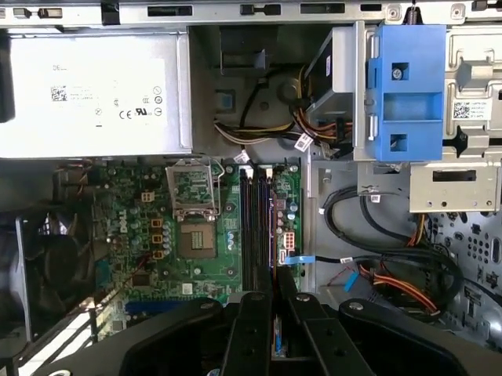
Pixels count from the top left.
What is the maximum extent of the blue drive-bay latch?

8.1 centimeters

